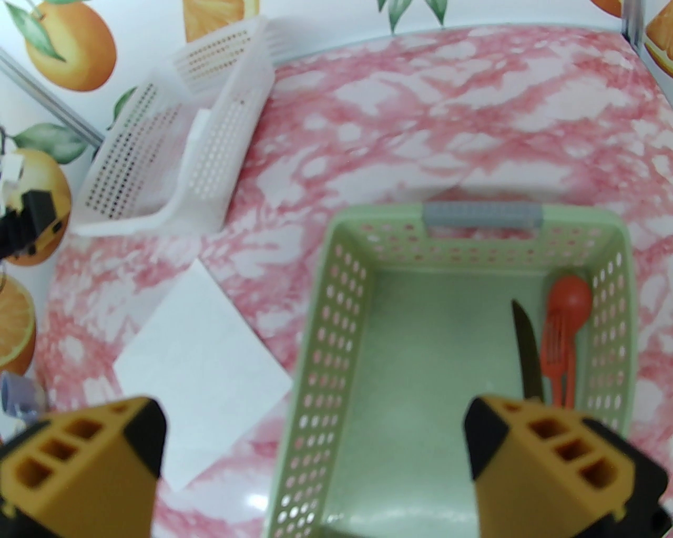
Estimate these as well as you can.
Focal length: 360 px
Give me the range from the camera to the green basket at x=338, y=295. I need it in inches. Roughly is fine.
The camera is separated from the green basket at x=338, y=295 by 10 inches.
Need depth of the utensils at x=559, y=346 from the camera. I need it in inches. Roughly is fine.
Seen from the camera, the utensils at x=559, y=346 lies at a depth of 8 inches.
Of pixel x=88, y=77 and pixel x=429, y=406, which has the smaller depth?
Between pixel x=88, y=77 and pixel x=429, y=406, the one that comes first in depth is pixel x=429, y=406.
Report the depth value at pixel x=309, y=373. I need it in inches. Roughly is fine.
From where the picture was taken, pixel x=309, y=373 is about 8 inches away.
is pixel x=314, y=254 further away than 29 inches from cam
No
Report the depth value at pixel x=403, y=477. I need it in inches. Roughly is fine.
Pixel x=403, y=477 appears at a camera distance of 9 inches.
I need to know: is pixel x=306, y=26 over 7 inches from the camera?
Yes
camera to pixel x=381, y=393 distance pls
I need it in inches. Roughly is fine.
In this image, the depth of pixel x=381, y=393 is roughly 10 inches.
